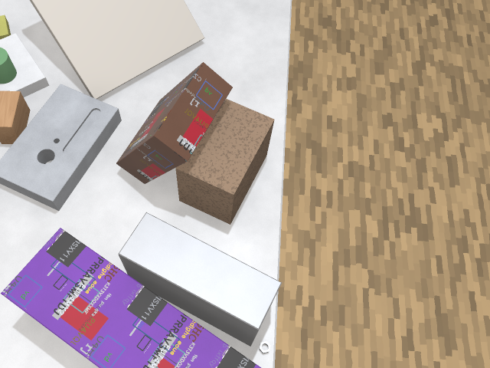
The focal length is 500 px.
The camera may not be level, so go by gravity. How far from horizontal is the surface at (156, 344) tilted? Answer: approximately 0°
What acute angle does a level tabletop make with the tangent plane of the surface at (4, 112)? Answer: approximately 0°
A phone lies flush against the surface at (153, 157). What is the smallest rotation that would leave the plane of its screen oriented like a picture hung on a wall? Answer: approximately 0°
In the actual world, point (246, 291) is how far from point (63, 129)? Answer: approximately 276mm
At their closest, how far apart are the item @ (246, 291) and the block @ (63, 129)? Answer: approximately 106mm
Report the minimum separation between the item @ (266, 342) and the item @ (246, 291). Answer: approximately 7mm
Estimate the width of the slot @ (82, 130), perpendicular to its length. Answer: approximately 11mm
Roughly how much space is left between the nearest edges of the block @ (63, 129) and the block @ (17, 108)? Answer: approximately 5mm
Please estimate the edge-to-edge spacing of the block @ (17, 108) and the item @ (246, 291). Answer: approximately 192mm
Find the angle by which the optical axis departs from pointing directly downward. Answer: approximately 27°
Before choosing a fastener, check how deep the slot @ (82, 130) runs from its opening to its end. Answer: approximately 3mm
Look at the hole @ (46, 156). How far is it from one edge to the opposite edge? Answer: approximately 18mm
